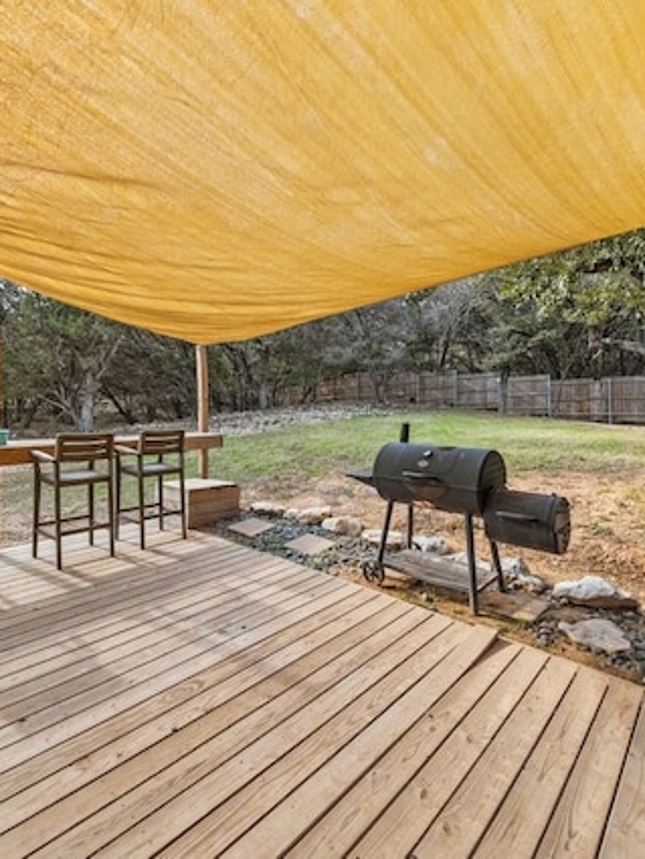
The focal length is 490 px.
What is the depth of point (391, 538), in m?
4.23
